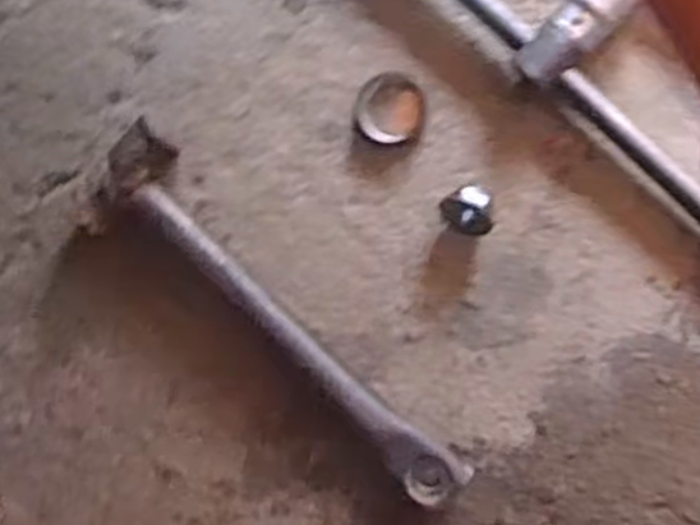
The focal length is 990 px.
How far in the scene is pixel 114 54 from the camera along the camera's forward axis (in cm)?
74.4

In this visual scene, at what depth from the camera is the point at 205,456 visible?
2.392 feet

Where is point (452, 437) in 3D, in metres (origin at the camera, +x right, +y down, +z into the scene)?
(0.073, 0.124, 0.705)

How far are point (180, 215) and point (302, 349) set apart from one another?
0.424 feet

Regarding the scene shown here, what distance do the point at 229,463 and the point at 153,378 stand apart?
0.272 feet

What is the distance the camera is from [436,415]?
70.8 centimetres

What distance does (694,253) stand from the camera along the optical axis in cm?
68.8

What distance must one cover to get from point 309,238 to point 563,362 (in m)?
0.203

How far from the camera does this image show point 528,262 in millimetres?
699

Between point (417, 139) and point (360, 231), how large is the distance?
0.257ft

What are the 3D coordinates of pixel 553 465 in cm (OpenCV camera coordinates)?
(14.3, 14.3, 69.7)

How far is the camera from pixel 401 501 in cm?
70.8

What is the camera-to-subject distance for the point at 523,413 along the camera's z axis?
0.700 meters

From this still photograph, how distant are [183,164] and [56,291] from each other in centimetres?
13.2

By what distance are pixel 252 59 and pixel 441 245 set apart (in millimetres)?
198

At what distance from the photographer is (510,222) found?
69.8 cm

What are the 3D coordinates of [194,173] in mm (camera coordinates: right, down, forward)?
(-115, -66, 733)

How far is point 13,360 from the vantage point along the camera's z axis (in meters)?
0.740
